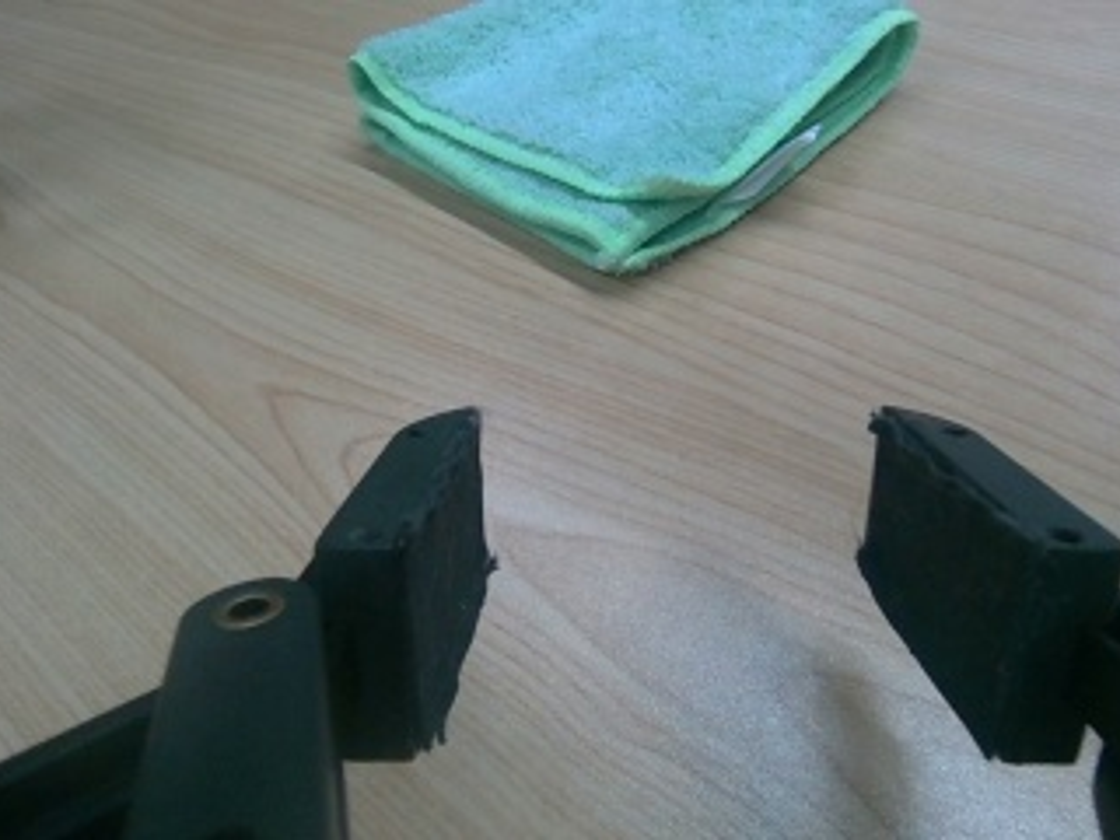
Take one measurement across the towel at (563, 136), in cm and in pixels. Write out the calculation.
Real size: about 14.2 cm
Opposite edges: (369, 136), (841, 136)
Apparent size = 841 - 369 = 472 px
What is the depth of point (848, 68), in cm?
20.2
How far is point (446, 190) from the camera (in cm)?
22.4
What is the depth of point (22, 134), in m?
0.282
